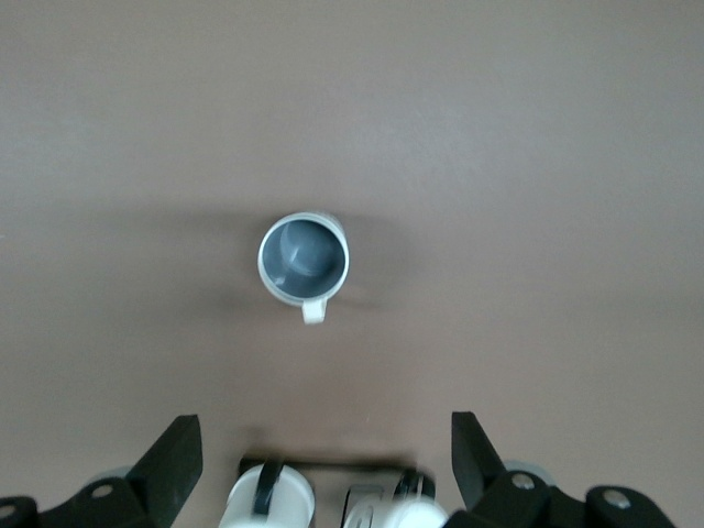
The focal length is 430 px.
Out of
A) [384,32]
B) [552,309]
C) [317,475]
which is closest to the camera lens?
[384,32]

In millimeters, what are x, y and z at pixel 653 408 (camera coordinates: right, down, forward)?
(366, 175, 516)

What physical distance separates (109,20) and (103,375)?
1.293 ft

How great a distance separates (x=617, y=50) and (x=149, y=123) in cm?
49.1

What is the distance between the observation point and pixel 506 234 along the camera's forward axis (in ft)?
1.545

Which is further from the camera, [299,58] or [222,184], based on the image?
[222,184]

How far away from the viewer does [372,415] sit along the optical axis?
520mm

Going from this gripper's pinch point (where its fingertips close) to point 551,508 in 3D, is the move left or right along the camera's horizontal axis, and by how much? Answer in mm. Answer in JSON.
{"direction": "right", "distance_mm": 57}

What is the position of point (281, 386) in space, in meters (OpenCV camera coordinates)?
(-0.089, 0.146, 0.512)

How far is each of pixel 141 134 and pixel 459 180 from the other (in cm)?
34.3

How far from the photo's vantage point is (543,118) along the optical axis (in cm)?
44.4

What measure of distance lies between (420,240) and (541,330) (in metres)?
0.179

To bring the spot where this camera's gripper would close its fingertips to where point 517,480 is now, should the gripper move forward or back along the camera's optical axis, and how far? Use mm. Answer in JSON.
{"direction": "back", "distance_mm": 60}

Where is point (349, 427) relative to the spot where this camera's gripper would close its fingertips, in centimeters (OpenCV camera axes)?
(0.4, 13.9, 36.0)

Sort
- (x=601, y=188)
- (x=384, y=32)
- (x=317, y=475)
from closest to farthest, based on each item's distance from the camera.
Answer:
(x=384, y=32) → (x=601, y=188) → (x=317, y=475)

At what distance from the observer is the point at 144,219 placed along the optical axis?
0.469 metres

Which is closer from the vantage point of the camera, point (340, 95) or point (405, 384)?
point (340, 95)

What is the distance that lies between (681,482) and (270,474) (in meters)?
0.516

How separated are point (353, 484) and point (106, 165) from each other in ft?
1.569

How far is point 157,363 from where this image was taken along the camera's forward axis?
1.663 ft

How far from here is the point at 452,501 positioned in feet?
1.790

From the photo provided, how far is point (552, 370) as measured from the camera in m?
0.505

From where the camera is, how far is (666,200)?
1.515 feet

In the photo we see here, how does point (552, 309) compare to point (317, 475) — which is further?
point (317, 475)

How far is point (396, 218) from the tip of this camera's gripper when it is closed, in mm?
329

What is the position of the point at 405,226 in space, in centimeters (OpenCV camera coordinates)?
(5.6, -4.4, 47.0)

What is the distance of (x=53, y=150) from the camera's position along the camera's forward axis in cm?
45.3
